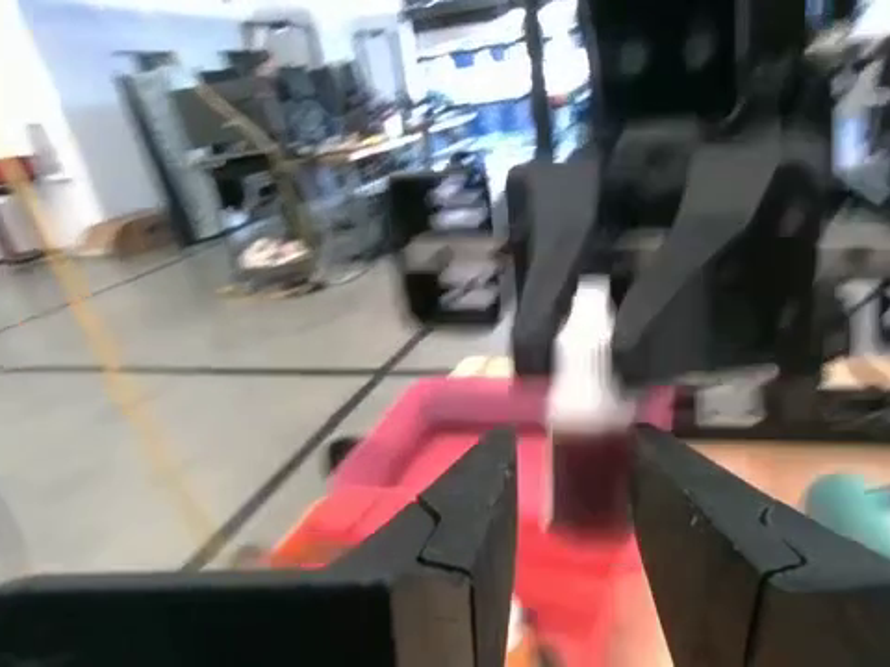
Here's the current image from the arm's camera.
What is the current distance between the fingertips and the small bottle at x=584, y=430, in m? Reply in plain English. The distance from the fingertips to the small bottle at x=584, y=430 is 0.004m.
